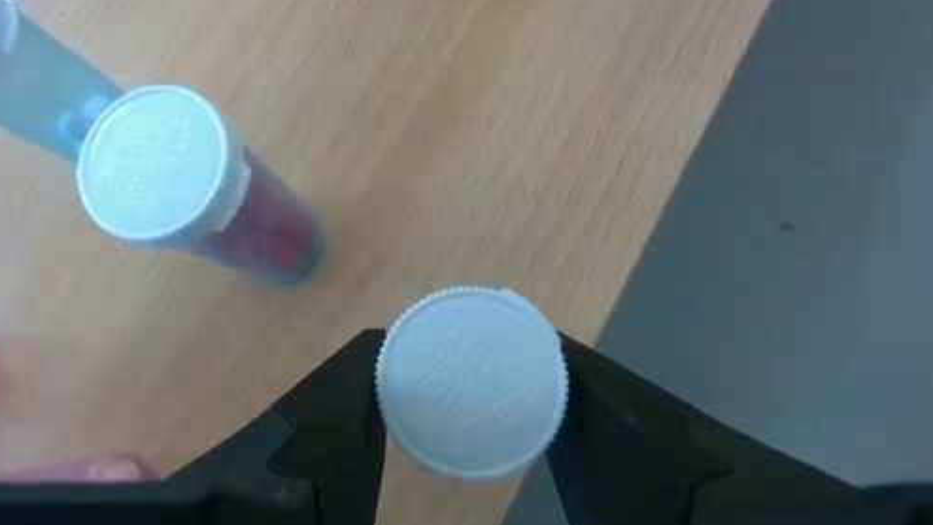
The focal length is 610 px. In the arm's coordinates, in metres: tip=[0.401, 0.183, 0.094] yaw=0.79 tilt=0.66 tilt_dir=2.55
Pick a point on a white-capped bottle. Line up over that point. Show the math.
White-capped bottle: at (471, 380)
Going straight down, the gripper lands at: (464, 356)
Gap right in the image ≈ 0.001 m
Gap up in the image ≈ -0.006 m
Image right, in the arm's axes = (cos(yaw), sin(yaw)) = (cos(0.79), sin(0.79)) = (0.704, 0.710)
Image up, in the arm's axes = (-sin(yaw), cos(yaw)) = (-0.710, 0.704)
Move = gap right × image right + gap up × image up = 0.001 × (0.704, 0.710) + (-0.006) × (-0.710, 0.704) = (0.005, -0.004) m
Target = tip + move = (0.401, 0.183) + (0.005, -0.004) = (0.406, 0.179) m
Distance to move = √(0.005² + (-0.004)²) = 0.006 m
Lined up to begin with (within 0.02 m)? 0.006 < 0.02, so yes
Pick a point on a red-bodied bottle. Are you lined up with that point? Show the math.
Red-bodied bottle: at (169, 178)
Going straight down, the gripper lands at: (464, 356)
Gap right in the image ≈ -0.044 m
Gap up in the image ≈ 0.026 m
Image right, in the arm's axes = (cos(yaw), sin(yaw)) = (cos(0.79), sin(0.79)) = (0.704, 0.710)
Image up, in the arm's axes = (-sin(yaw), cos(yaw)) = (-0.710, 0.704)
Move = gap right × image right + gap up × image up = -0.044 × (0.704, 0.710) + 0.026 × (-0.710, 0.704) = (-0.049, -0.013) m
Target = tip + move = (0.401, 0.183) + (-0.049, -0.013) = (0.352, 0.170) m
Distance to move = √((-0.049)² + (-0.013)²) = 0.051 m
Lined up (within 0.02 m)? 0.051 ≥ 0.02, so no
